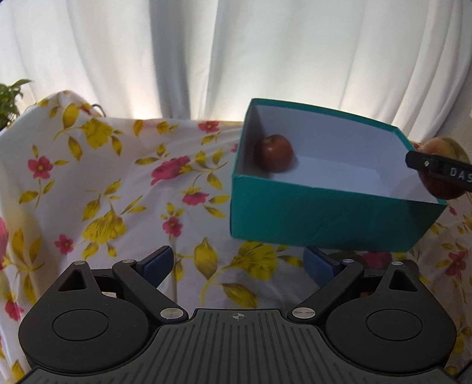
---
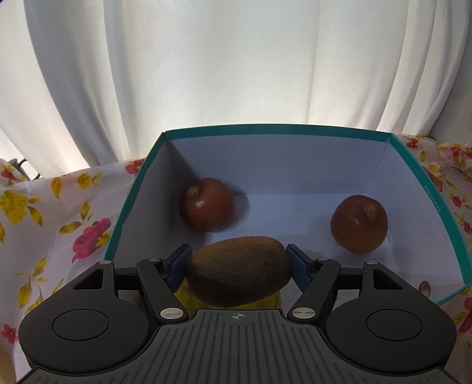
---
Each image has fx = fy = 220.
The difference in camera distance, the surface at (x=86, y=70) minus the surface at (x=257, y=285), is 12 cm.
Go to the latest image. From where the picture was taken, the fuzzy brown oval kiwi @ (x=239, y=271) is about 11 cm away.
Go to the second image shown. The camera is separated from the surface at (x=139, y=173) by 19 cm.
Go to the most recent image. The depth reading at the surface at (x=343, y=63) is 30 cm.
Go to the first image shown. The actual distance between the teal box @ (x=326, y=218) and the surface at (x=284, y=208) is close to 5 cm.
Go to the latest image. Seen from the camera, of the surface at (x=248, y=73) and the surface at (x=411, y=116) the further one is the surface at (x=411, y=116).
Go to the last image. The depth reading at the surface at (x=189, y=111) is 33 cm.
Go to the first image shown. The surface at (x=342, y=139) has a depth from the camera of 38 cm.
